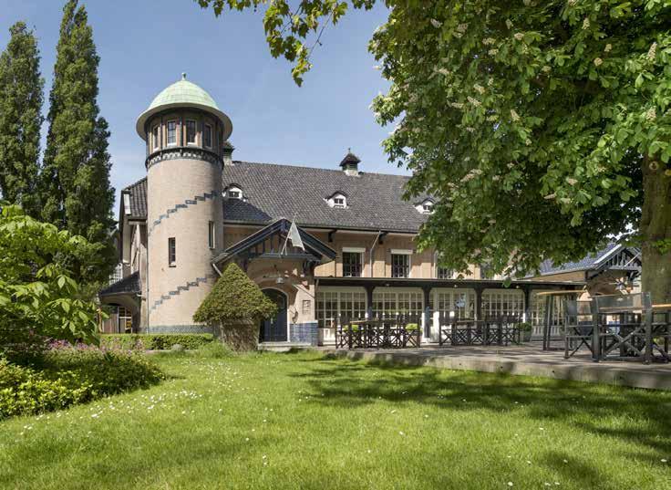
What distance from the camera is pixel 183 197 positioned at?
23.0 m

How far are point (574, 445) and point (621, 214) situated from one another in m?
9.04

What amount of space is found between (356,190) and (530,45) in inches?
911

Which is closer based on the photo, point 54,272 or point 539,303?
point 54,272

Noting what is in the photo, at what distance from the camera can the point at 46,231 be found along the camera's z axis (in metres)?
7.49

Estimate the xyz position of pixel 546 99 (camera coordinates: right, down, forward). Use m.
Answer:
(3.87, -2.68, 9.33)

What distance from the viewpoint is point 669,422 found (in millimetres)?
5473

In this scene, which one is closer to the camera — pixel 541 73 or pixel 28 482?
pixel 28 482

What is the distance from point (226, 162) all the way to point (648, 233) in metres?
24.3

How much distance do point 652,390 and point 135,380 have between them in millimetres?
8237

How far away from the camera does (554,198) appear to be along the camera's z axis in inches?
426

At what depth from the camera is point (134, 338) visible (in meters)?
19.2

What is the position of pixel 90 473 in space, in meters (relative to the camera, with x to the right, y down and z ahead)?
(-2.13, 1.98, 4.42)

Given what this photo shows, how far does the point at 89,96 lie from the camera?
25.3 m

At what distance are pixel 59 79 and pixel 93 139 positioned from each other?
335 centimetres

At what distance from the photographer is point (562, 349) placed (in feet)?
49.0

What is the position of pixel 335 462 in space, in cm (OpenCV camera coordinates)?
(0, 189, 443)

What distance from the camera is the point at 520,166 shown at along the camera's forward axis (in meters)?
9.36

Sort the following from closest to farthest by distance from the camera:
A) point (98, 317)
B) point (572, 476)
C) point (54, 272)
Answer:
point (572, 476) → point (54, 272) → point (98, 317)

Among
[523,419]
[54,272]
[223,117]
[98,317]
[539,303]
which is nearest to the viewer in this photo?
[523,419]

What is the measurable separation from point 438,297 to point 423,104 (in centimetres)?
1990

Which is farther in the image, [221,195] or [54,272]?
[221,195]

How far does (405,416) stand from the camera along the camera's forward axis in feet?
20.3
